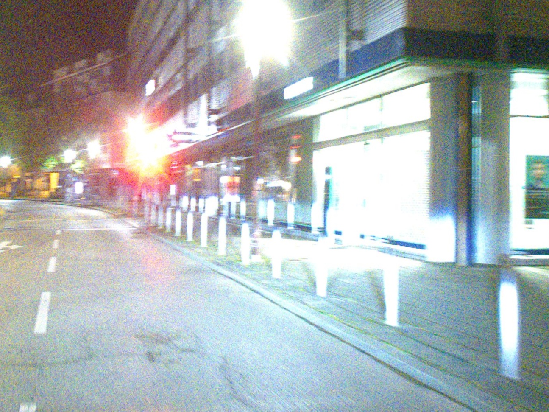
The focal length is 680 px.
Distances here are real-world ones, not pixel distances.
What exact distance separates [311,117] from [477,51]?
874 centimetres

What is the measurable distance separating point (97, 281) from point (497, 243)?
7.46 meters

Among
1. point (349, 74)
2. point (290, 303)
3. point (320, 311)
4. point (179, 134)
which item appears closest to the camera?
point (320, 311)

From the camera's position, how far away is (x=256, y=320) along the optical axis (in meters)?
8.10

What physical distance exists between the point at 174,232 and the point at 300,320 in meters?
14.8

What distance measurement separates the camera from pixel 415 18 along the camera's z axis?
11803 mm

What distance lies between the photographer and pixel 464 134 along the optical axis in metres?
12.9

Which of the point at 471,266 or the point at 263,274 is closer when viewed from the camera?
the point at 263,274

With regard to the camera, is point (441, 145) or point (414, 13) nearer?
point (414, 13)

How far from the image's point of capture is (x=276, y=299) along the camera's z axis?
9.33 m

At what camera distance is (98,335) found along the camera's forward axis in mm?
7174

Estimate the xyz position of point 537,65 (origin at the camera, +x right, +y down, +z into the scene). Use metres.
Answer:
(4.67, -2.38, 12.37)

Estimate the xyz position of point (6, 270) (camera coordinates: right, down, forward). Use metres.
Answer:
(-5.05, 1.17, 12.70)

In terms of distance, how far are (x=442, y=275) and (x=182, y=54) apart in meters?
25.4

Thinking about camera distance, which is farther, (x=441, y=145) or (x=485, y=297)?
(x=441, y=145)

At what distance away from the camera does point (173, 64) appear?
37.0m

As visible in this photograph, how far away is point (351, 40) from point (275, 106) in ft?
16.5

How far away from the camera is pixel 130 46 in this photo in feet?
201

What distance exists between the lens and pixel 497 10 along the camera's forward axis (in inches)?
476

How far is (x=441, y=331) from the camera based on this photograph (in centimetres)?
704

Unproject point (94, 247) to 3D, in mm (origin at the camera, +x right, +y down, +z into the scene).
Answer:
(-4803, 1061, 18062)

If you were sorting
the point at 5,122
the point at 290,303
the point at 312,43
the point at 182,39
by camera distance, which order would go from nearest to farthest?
the point at 290,303, the point at 312,43, the point at 182,39, the point at 5,122

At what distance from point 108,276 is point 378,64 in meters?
6.06
